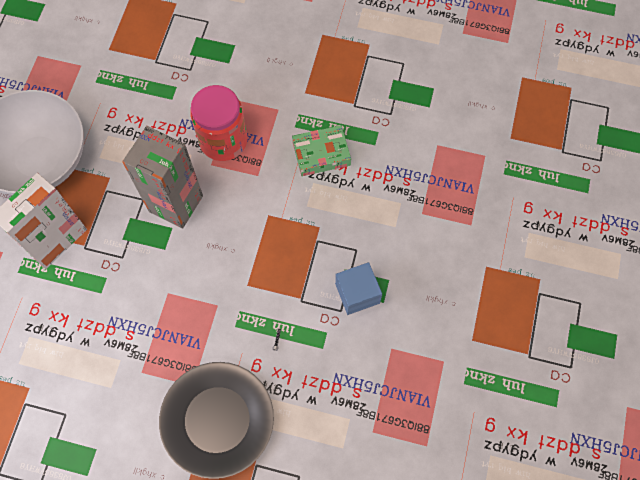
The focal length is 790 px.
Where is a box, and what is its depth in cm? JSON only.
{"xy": [40, 220], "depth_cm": 120.8}
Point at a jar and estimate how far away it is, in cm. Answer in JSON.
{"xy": [219, 122], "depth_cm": 127.7}
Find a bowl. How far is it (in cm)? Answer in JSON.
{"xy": [37, 139], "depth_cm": 140.1}
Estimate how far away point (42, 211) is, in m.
1.197
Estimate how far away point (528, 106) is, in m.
1.427
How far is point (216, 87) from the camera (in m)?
1.300
